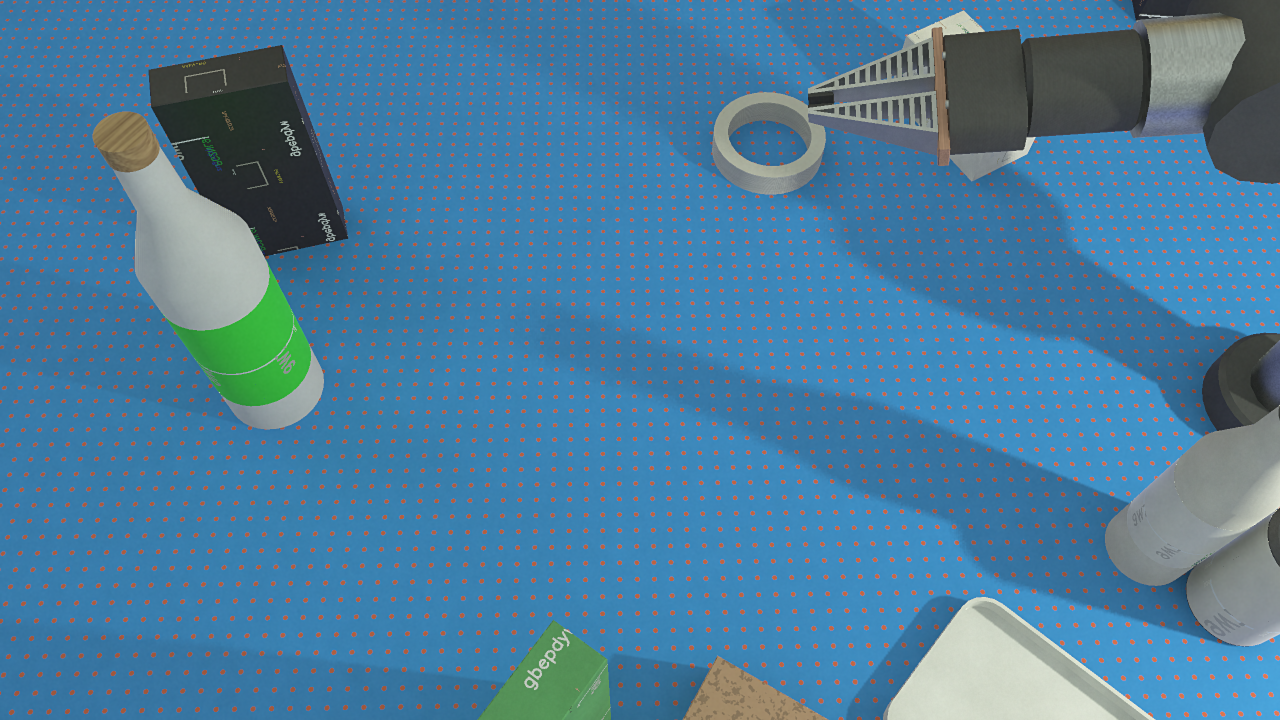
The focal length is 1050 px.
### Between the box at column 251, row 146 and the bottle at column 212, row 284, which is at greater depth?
The box

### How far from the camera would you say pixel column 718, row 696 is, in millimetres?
695 millimeters

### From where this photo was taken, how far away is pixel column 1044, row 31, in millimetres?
1059 millimeters

